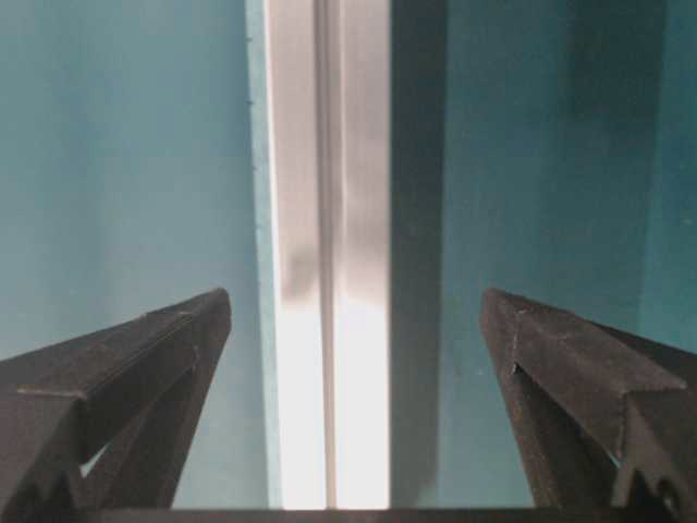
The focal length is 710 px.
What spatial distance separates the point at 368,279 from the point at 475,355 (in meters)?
0.08

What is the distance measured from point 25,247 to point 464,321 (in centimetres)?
14.6

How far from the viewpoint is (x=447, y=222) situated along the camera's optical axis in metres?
0.23

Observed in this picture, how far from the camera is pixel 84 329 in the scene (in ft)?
0.79

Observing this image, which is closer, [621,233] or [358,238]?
[358,238]

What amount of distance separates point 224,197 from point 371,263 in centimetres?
7.5

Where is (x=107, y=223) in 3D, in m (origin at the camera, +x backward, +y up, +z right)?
(-0.230, 0.016, -0.077)

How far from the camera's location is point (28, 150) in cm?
22.2

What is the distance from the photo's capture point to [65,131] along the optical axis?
221mm

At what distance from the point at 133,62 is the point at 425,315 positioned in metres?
0.12

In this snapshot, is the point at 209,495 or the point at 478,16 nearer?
the point at 478,16

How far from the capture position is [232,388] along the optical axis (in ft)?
0.81

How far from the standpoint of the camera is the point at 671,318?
0.759 feet

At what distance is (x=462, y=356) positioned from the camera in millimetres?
239

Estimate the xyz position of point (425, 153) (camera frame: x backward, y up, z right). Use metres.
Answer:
(-0.221, 0.037, 0.025)

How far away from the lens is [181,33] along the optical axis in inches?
8.38

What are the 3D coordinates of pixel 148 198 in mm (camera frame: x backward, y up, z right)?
(-228, 23, -63)

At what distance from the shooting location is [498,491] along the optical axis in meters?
0.25

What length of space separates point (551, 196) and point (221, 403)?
131 millimetres

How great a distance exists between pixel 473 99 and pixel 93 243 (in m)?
0.13

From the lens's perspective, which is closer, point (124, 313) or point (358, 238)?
point (358, 238)
